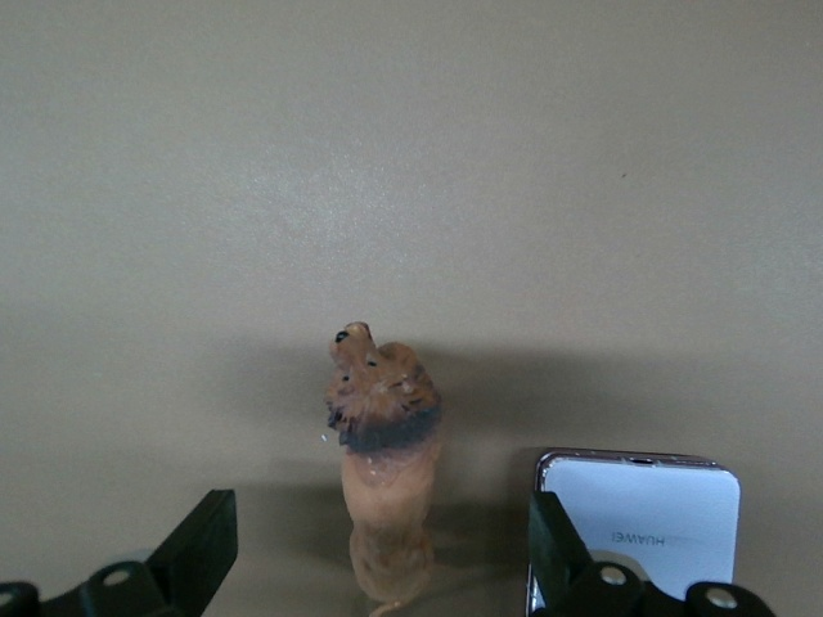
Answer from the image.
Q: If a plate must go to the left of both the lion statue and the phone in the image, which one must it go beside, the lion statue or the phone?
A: the lion statue
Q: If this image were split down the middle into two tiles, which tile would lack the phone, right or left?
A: left
